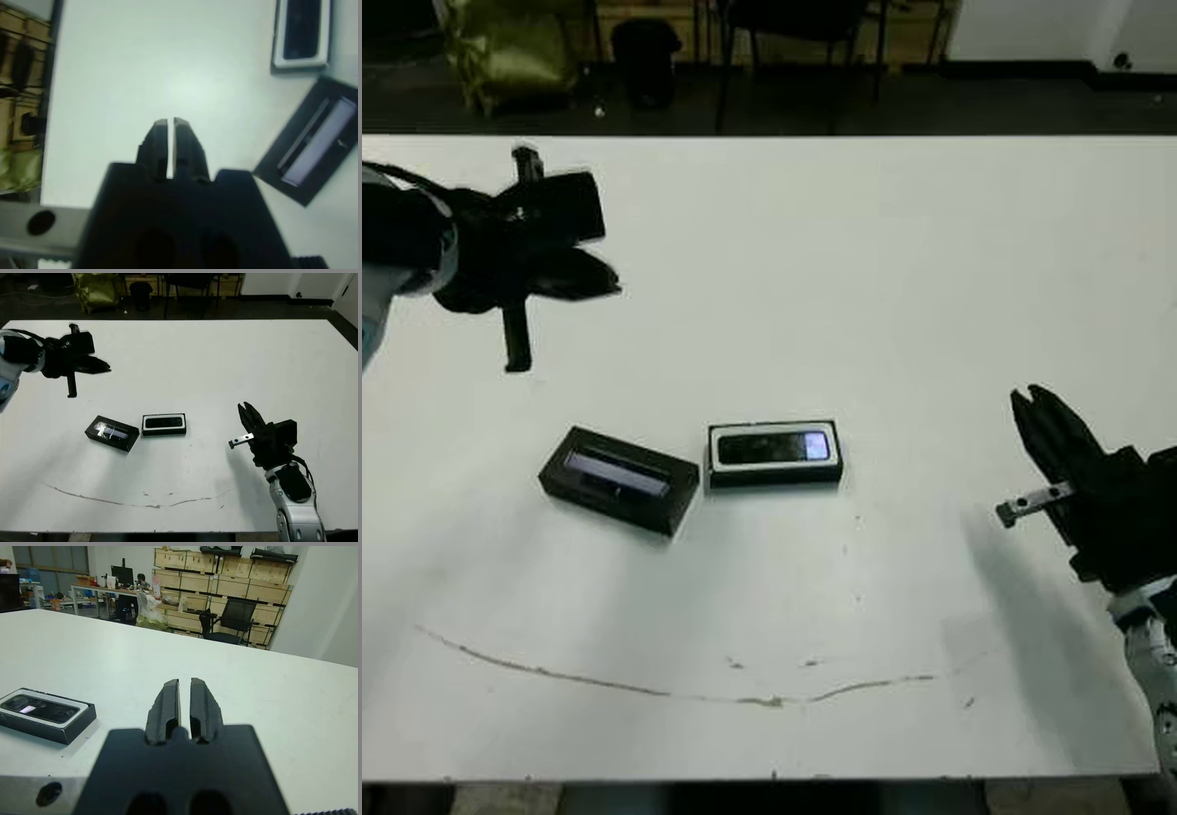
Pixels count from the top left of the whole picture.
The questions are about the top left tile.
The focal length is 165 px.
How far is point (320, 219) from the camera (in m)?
0.16
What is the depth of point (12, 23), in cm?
180.5
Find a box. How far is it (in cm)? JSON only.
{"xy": [300, 61], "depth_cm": 15.4}
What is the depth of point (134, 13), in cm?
30.1
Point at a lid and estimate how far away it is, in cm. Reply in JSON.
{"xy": [313, 145], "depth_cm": 14.6}
